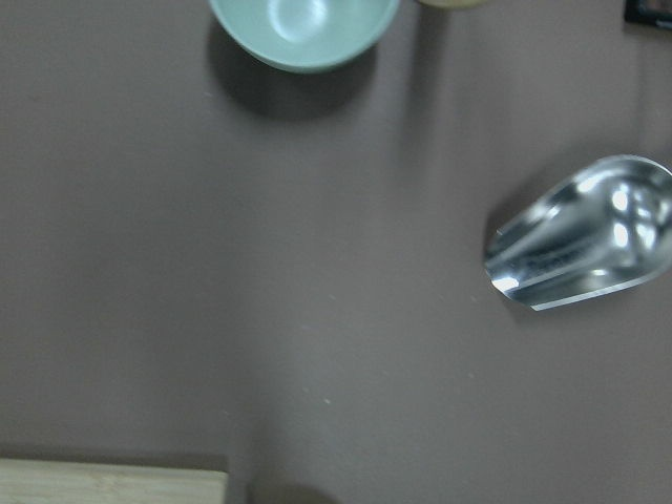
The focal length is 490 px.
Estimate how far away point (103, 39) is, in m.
0.380
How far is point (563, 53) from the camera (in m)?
0.411
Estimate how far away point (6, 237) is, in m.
0.371
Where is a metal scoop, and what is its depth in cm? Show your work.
Position in the image: (593, 238)
Endpoints: (566, 179), (599, 296)
Size in the image = sqrt((599 - 566)^2 + (296 - 179)^2) = 122 px
Real size: about 9.7 cm
Depth = focal length * real size / size in the image = 490 * 9.7 / 122 = 39.0 cm
